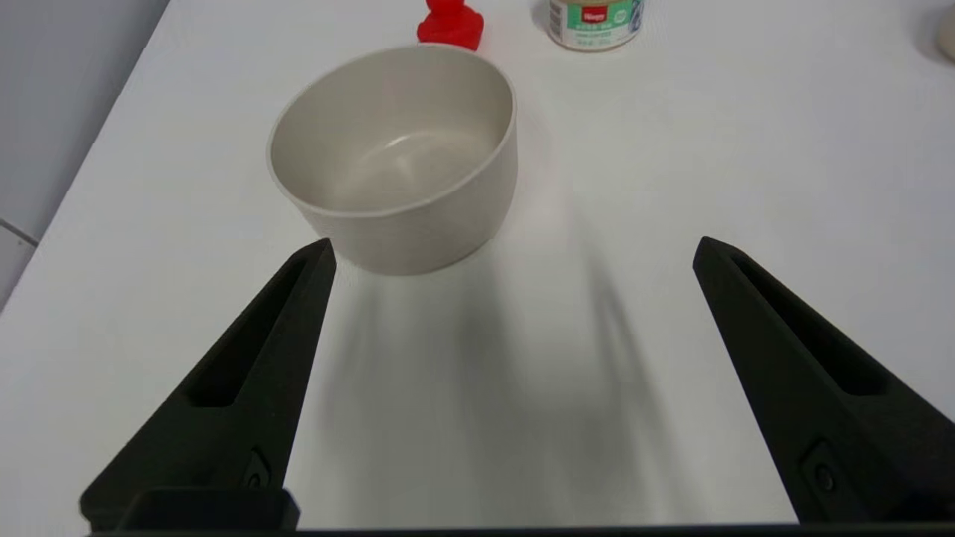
**Question:** The round beige bowl at (392, 142) — how wide is it in reality?
(A) 59 mm
(B) 108 mm
**Answer:** (B)

**Question:** how far away is the round beige bowl at (392, 142) from the camera in this shot
(A) 276 mm
(B) 196 mm
**Answer:** (A)

